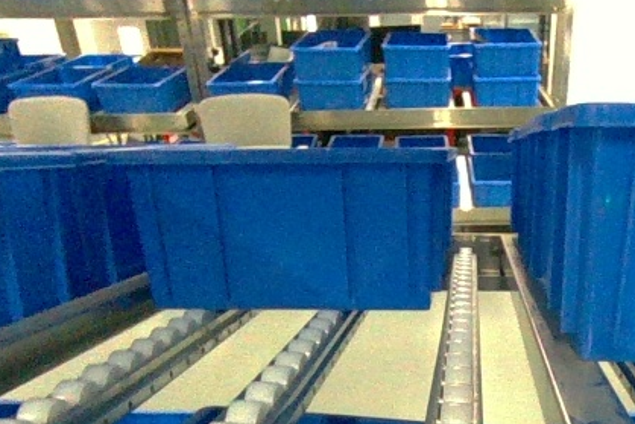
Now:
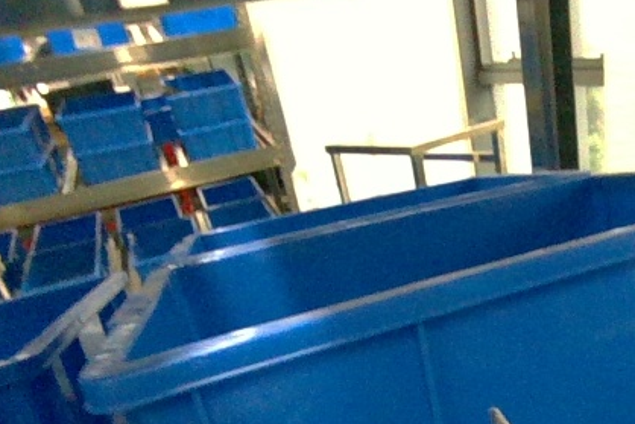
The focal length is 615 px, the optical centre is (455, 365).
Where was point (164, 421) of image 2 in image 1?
[615, 148]
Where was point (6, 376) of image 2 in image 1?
[423, 159]
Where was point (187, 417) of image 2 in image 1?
[629, 150]
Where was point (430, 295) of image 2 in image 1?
out of view
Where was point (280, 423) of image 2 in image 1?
out of view
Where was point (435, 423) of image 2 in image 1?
out of view
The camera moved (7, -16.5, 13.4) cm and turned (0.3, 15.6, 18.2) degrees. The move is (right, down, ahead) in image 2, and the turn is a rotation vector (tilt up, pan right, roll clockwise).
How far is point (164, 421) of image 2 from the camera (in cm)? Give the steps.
In image 1: (615, 148)
Lens distortion: small
With the camera's turn undone = (615, 148) rotated by (-0.3, -15.6, -18.2) degrees = (374, 143)
Shift in y = 143 - 421 = -278 px
Pixels from centre = 143 - 365 = -222 px
Depth = (focal length × move down - pixels from centre × move ahead) / shift = (615 × (-16.5) - (-222) × 13.4) / (-278) = (-10147.5 - (-2974.8)) / (-278) = -7172.7 / (-278) = 25.8 cm
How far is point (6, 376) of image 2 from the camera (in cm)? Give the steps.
In image 1: (423, 159)
Lens distortion: small
With the camera's turn undone = (423, 159) rotated by (-0.3, -15.6, -18.2) degrees = (183, 198)
Shift in y = 198 - 376 = -178 px
Pixels from centre = 198 - 365 = -167 px
Depth = (focal length × move down - pixels from centre × move ahead) / shift = (615 × (-16.5) - (-167) × 13.4) / (-178) = (-10147.5 - (-2237.8)) / (-178) = -7909.7 / (-178) = 44.4 cm
